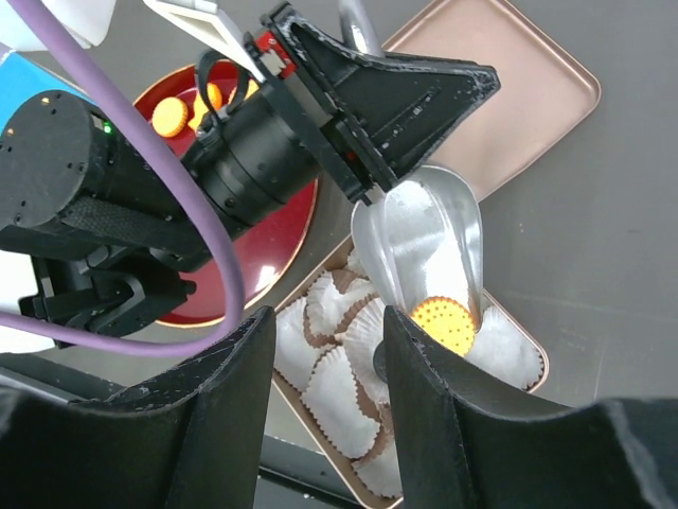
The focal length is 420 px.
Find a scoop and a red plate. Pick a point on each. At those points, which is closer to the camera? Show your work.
Scoop: at (417, 239), depth ≈ 27.9 cm
Red plate: at (267, 249), depth ≈ 43.6 cm
Comparison: 27.9 < 43.6
Closer to the camera: scoop
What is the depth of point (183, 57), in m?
0.521
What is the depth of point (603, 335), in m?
0.330
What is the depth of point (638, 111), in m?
0.344
